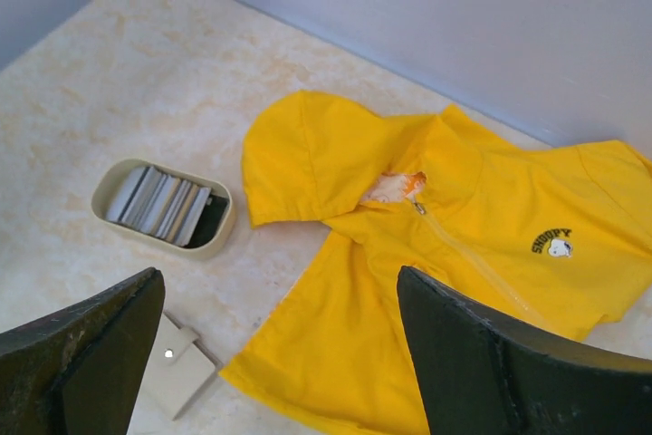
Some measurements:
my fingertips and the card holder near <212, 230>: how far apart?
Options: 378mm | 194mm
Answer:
378mm
